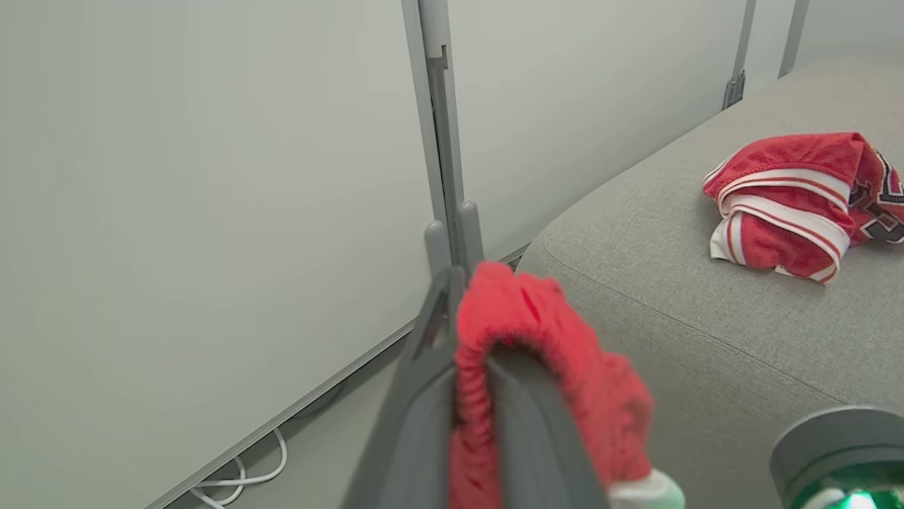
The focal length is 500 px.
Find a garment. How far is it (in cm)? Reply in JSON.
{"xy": [805, 190], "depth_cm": 41.2}
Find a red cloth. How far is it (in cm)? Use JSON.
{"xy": [513, 315], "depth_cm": 8.2}
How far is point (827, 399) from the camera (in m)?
0.360
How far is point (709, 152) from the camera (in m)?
0.654
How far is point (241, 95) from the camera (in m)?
0.520
